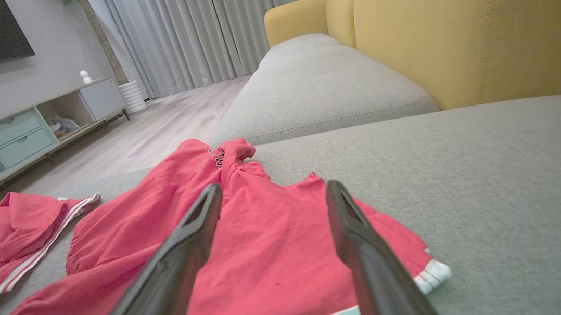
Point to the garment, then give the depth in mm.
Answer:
[260,243], 199 mm

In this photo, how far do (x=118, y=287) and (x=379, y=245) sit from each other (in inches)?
8.26

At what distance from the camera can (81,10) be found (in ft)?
9.471

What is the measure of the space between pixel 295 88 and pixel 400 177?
52.8 centimetres

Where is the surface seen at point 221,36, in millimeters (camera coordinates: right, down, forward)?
(-785, -1617, 3480)

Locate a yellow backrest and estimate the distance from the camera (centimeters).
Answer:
(483, 30), 45.7 centimeters

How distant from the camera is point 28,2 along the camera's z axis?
7.461 feet

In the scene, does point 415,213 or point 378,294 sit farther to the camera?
point 415,213

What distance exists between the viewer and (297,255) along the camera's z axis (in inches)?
7.35

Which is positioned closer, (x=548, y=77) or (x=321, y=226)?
(x=321, y=226)

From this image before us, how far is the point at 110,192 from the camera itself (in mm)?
405

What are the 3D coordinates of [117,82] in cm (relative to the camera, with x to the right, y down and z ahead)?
(-199.9, -91.6, 309.1)

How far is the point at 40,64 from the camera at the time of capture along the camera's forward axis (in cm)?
228.8

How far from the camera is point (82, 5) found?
2733 millimetres

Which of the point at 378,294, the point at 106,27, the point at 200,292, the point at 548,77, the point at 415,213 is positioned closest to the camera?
the point at 378,294

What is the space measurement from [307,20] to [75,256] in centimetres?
275.9

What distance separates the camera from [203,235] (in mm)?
81

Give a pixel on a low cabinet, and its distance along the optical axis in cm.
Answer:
(15, 128), 169.8 cm

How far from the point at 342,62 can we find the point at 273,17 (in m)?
2.007

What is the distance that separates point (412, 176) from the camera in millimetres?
257
